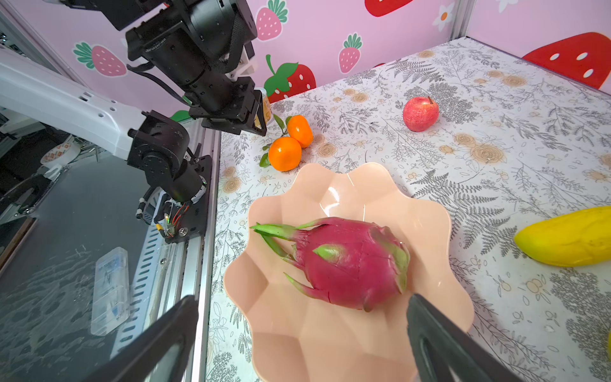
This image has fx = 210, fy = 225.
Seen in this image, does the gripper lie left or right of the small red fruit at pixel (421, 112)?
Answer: left
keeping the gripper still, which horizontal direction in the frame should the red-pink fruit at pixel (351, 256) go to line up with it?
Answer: left
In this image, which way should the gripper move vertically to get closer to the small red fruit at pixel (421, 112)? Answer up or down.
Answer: up
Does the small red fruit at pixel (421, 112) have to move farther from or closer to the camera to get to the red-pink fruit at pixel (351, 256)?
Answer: closer
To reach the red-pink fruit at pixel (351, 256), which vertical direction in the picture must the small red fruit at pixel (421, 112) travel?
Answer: down
